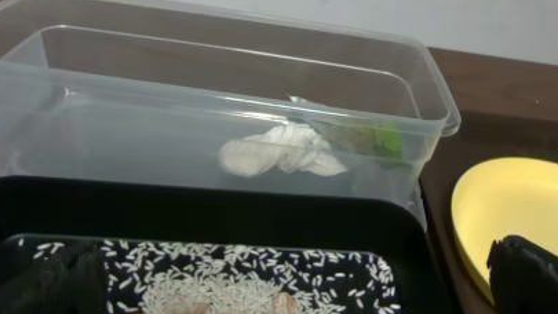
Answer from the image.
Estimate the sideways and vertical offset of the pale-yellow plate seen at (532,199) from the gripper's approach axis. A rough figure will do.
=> right 0.19 m, then down 0.16 m
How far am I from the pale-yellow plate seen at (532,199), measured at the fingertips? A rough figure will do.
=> about 0.33 m
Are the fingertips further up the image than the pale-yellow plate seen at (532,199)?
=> no
